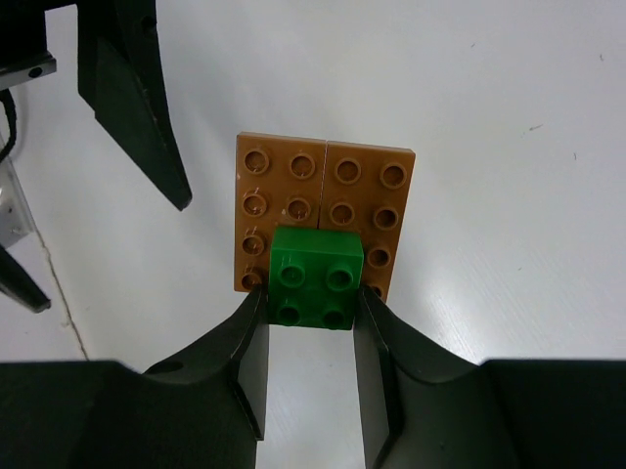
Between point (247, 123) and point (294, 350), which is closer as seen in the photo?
point (294, 350)

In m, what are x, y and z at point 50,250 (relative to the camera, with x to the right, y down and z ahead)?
(-0.331, 0.014, 0.466)

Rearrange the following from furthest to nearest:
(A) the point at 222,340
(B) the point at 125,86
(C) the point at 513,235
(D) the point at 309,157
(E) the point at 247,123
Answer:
(E) the point at 247,123, (C) the point at 513,235, (B) the point at 125,86, (D) the point at 309,157, (A) the point at 222,340

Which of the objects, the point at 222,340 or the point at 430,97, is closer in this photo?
the point at 222,340

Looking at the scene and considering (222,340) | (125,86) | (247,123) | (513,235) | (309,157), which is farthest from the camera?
(247,123)

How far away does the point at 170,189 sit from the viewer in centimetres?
18.9

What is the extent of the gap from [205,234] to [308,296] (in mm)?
320

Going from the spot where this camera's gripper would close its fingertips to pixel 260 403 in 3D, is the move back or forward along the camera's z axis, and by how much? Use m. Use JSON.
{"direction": "back", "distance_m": 0.032}

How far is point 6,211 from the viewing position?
475 mm

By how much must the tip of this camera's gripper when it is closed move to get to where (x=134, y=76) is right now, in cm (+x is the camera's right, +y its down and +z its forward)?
(-7.3, -8.8, 0.6)

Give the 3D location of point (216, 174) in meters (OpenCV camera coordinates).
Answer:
(-0.116, -0.073, 0.432)

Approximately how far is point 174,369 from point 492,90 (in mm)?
407

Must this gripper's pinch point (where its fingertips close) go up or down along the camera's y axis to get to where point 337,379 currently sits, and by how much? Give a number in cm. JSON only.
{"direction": "down", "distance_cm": 11.7}

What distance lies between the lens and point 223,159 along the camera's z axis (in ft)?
1.419

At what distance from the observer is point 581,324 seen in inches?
13.48

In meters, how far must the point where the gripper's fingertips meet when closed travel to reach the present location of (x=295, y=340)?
0.258

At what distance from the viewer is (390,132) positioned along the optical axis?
397 millimetres

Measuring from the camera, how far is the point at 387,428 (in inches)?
3.05

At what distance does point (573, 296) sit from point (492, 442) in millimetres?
374

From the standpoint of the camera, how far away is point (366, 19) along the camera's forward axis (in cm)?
41.7

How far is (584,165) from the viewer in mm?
357

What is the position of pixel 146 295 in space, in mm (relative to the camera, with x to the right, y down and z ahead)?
(-196, 64, 433)

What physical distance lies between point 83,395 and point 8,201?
0.582 m

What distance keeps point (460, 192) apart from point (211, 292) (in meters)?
0.278

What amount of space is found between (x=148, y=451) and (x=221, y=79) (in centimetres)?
46.1

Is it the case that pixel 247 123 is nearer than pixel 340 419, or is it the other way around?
pixel 340 419

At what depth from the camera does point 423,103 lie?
394 millimetres
